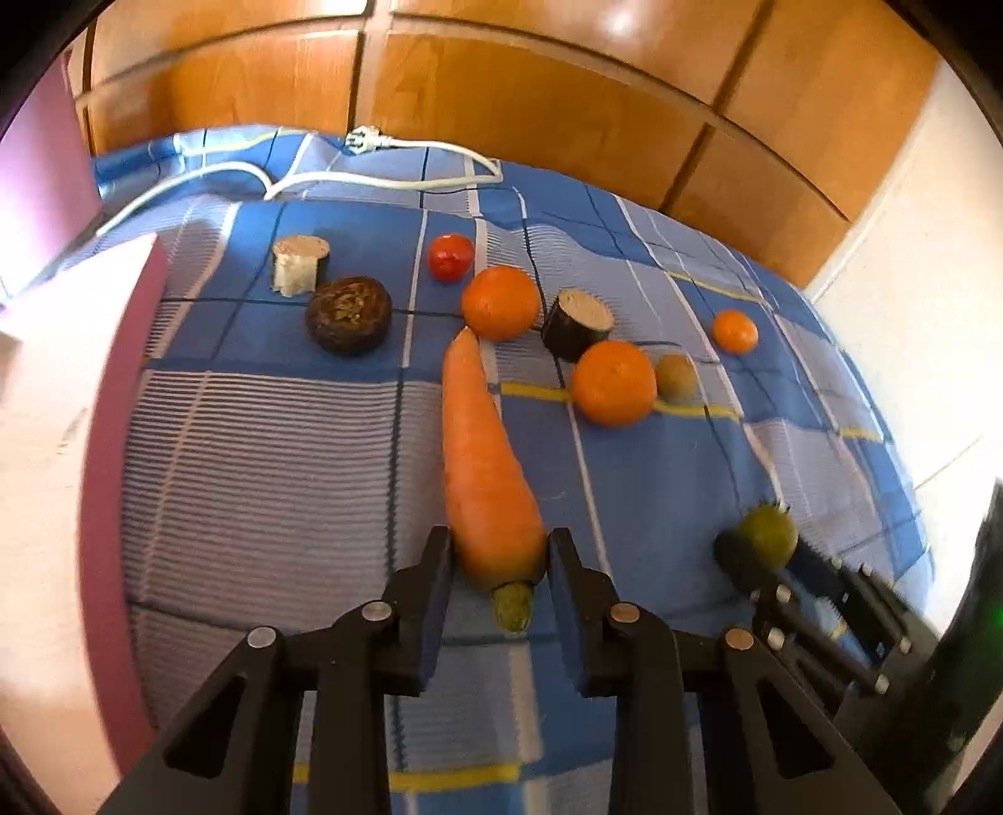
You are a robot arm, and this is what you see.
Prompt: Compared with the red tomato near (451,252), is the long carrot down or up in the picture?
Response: Down.

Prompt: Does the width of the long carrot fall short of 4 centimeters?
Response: Yes.

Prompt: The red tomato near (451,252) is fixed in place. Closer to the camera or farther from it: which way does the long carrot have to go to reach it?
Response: Farther.

